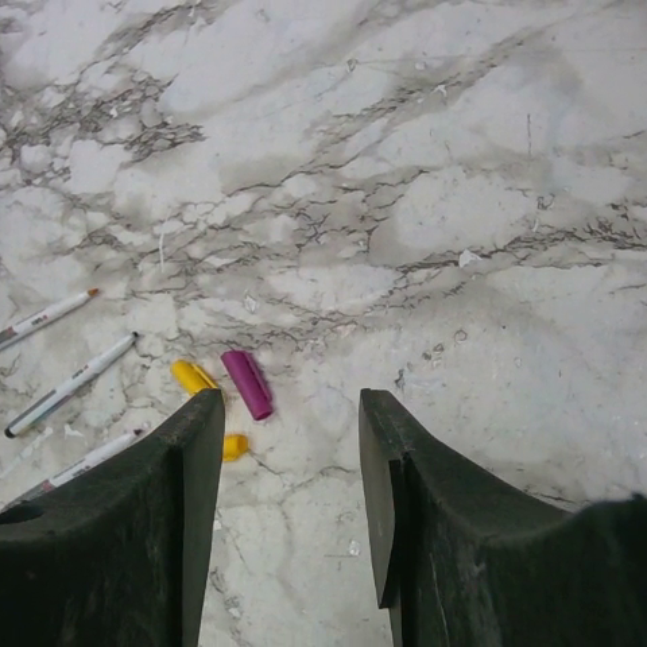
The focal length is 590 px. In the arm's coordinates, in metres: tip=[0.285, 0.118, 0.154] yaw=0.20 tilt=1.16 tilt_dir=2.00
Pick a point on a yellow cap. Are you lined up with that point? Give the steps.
Yellow cap: pixel (190, 374)
Going straight down, the gripper lands at: (446, 425)
Gap right in the picture ≈ -0.142 m
Gap up in the picture ≈ 0.033 m
Picture right, in the arm's axes = (cos(yaw), sin(yaw)) = (cos(0.20), sin(0.20)) = (0.980, 0.199)
Picture up, in the arm's axes = (-sin(yaw), cos(yaw)) = (-0.199, 0.980)
Move = gap right × picture right + gap up × picture up = -0.142 × (0.980, 0.199) + 0.033 × (-0.199, 0.980) = (-0.146, 0.004) m
New position = tip + move = (0.285, 0.118) + (-0.146, 0.004) = (0.139, 0.122) m
Distance to move = √((-0.146)² + 0.004²) = 0.146 m
Lined up (within 0.02 m)? 0.146 ≥ 0.02, so no
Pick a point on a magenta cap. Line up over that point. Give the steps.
Magenta cap: pixel (241, 367)
Going straight down, the gripper lands at: (446, 425)
Gap right in the picture ≈ -0.106 m
Gap up in the picture ≈ 0.034 m
Picture right, in the arm's axes = (cos(yaw), sin(yaw)) = (cos(0.20), sin(0.20)) = (0.980, 0.199)
Picture up, in the arm's axes = (-sin(yaw), cos(yaw)) = (-0.199, 0.980)
Move = gap right × picture right + gap up × picture up = -0.106 × (0.980, 0.199) + 0.034 × (-0.199, 0.980) = (-0.111, 0.012) m
New position = tip + move = (0.285, 0.118) + (-0.111, 0.012) = (0.174, 0.130) m
Distance to move = √((-0.111)² + 0.012²) = 0.112 m
Lined up already (within 0.02 m)? 0.112 ≥ 0.02, so no
